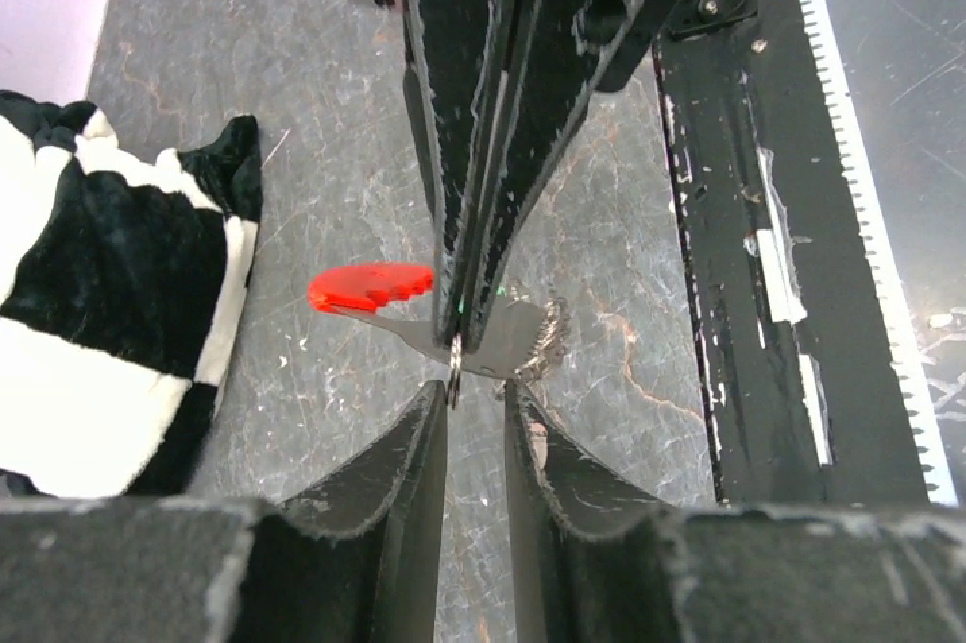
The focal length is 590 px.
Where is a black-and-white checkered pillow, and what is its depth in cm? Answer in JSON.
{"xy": [77, 248], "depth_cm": 42.9}
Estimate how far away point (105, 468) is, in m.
0.457
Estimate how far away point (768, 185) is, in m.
0.424
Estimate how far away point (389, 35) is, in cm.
60.5
